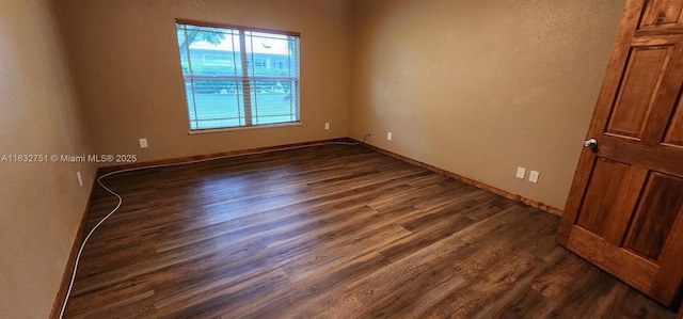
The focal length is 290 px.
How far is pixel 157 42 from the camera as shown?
3.30m

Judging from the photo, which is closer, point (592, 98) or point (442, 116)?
point (592, 98)

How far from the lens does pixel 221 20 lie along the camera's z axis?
11.8ft

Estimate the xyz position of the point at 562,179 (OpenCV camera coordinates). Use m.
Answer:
(2.03, 0.19, 2.63)

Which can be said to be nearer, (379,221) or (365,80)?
(379,221)

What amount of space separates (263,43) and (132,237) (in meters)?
2.94

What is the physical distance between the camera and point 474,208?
109 inches

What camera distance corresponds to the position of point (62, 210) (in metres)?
1.82

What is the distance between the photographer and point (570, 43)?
2418 mm

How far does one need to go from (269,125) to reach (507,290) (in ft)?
12.0

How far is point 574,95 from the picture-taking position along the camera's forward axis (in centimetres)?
246

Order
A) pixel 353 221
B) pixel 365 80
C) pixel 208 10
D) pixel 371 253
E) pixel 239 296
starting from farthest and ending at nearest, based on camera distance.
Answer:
1. pixel 365 80
2. pixel 208 10
3. pixel 353 221
4. pixel 371 253
5. pixel 239 296

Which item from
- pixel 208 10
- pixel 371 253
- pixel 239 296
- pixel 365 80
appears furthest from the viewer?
pixel 365 80

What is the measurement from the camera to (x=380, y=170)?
382 cm

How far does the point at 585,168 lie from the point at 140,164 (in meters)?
4.46

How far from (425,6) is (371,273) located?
10.6ft

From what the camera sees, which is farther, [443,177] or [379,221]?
[443,177]

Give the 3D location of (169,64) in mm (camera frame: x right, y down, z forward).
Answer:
(-2066, -1139, 3432)

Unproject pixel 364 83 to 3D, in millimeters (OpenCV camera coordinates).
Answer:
(380, -1255, 4742)

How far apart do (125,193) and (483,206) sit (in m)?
3.56

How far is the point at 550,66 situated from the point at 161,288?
3.43 metres

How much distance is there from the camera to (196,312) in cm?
150

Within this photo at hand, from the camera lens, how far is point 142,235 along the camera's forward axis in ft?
7.07
